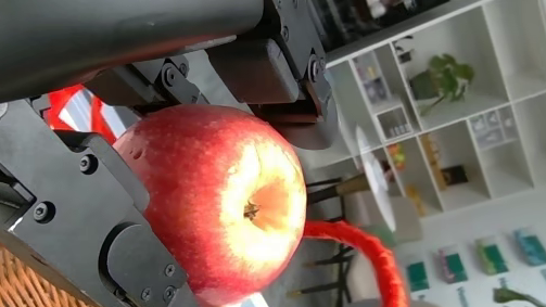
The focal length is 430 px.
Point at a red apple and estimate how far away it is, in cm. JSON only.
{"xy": [221, 176], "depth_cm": 12.3}
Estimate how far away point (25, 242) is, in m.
0.079
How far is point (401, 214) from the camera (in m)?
3.337
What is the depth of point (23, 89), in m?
0.062
